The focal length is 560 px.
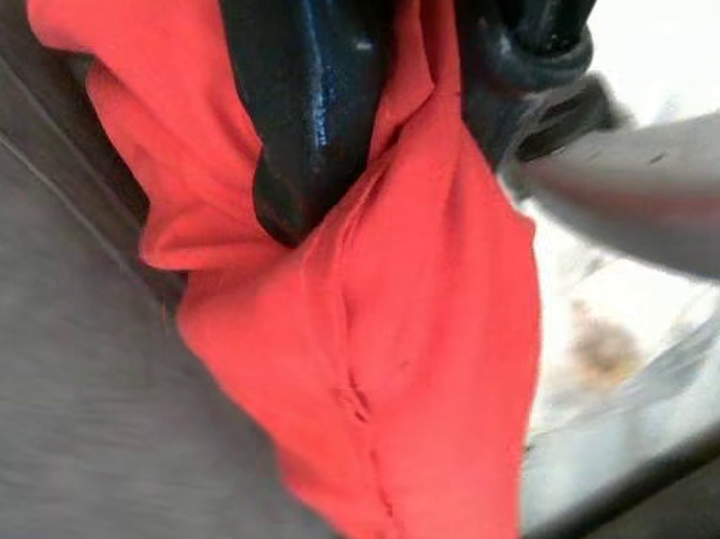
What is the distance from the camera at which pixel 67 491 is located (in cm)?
30.0

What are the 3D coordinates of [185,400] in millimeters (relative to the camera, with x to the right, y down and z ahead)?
(-105, 79, 337)

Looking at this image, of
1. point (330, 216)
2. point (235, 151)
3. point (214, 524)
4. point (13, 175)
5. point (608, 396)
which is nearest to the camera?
point (330, 216)

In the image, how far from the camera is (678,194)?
0.963 feet

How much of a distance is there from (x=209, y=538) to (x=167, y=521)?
3.3 centimetres

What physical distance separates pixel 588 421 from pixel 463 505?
1.068 meters

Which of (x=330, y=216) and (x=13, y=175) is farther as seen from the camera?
(x=13, y=175)

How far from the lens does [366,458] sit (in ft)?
0.314

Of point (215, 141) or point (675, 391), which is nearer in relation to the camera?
point (215, 141)

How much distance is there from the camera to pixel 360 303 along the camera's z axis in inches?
2.55

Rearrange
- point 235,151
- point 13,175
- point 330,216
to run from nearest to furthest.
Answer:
point 330,216 < point 235,151 < point 13,175

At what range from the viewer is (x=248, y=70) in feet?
0.201

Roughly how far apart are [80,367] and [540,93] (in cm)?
29.3

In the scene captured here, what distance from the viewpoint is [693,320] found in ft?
3.434

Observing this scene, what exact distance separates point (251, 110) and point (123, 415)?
29.0 cm

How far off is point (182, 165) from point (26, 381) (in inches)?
8.69

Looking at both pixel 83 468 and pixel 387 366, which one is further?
pixel 83 468

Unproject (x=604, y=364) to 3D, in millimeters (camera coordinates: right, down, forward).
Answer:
(443, 173, 1025)

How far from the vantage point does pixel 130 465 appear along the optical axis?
0.315 meters

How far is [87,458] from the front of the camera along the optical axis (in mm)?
301

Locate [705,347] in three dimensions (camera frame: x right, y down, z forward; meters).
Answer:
(0.663, 0.151, 1.084)

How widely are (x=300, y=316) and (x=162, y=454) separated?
11.75 inches

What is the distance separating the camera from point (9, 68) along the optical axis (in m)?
0.277
